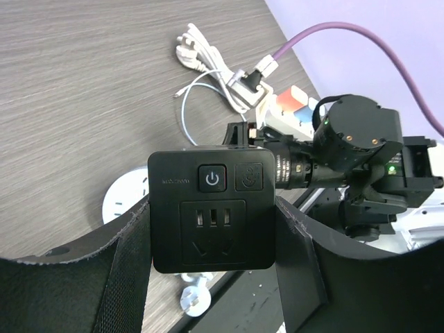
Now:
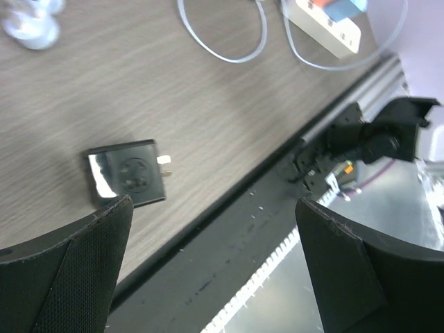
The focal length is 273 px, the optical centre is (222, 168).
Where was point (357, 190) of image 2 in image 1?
hidden
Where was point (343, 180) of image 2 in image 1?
hidden
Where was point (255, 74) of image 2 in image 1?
hidden
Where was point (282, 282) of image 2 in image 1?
out of view
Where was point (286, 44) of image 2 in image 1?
hidden
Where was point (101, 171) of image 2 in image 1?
hidden
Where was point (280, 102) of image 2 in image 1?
hidden
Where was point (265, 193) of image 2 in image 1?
[263, 270]
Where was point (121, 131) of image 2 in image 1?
hidden
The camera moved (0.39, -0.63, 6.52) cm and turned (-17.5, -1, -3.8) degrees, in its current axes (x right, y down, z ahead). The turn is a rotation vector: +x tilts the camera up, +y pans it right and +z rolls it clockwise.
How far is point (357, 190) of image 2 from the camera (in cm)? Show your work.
Match in image 1: hidden, so can't triangulate
Estimated depth: about 51.4 cm
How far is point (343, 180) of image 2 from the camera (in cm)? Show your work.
Match in image 1: hidden, so can't triangulate
Estimated depth: about 50.2 cm
